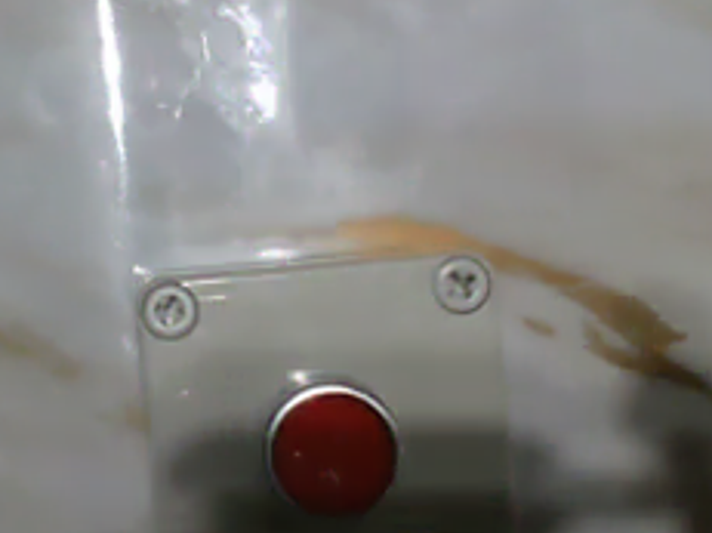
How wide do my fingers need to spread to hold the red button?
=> about 25 mm
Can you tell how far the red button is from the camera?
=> about 275 mm
